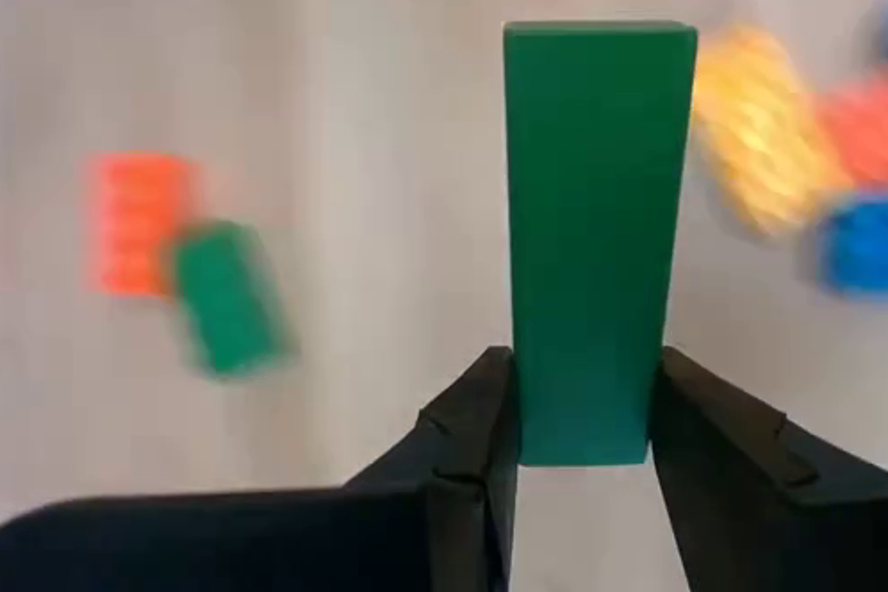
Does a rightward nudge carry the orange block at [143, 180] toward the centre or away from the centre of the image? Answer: toward the centre
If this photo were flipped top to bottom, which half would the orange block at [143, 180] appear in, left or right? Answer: left
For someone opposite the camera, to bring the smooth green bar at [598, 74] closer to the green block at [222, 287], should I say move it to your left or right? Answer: right
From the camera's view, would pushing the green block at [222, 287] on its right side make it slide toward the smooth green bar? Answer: no
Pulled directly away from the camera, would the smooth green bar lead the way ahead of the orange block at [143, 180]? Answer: no
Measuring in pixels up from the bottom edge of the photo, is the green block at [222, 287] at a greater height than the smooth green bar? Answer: no
